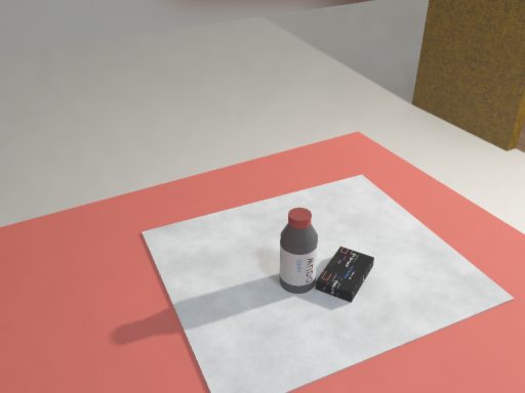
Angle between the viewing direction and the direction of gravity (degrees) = 57
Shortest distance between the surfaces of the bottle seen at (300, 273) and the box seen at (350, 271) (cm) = 0.4
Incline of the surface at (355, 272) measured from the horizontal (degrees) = 0
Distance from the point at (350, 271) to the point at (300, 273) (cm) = 7.7
